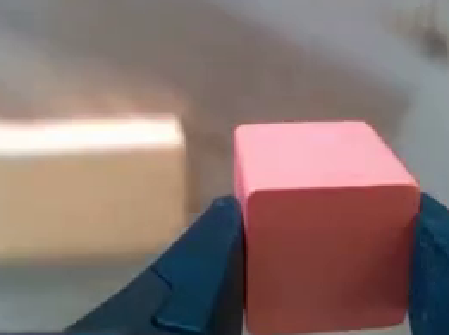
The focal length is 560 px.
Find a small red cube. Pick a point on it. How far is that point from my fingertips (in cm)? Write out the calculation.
Where the fingertips would meet: at (320, 220), depth: about 10.9 cm
Small red cube: at (324, 224), depth: about 9.4 cm
Ahead = object depth - fingertip depth = 9.4 - 10.9 = -1.5 cm
Right of the fingertips: about -0.1 cm
Down from the fingertips: about -0.2 cm
Distance = sqrt(ahead^2 + right^2 + down^2) = sqrt((-1.5)^2 + (-0.1)^2 + (-0.2)^2) = 1.5 cm
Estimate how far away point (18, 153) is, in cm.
13.0
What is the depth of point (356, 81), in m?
0.15
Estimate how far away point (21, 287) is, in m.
0.15
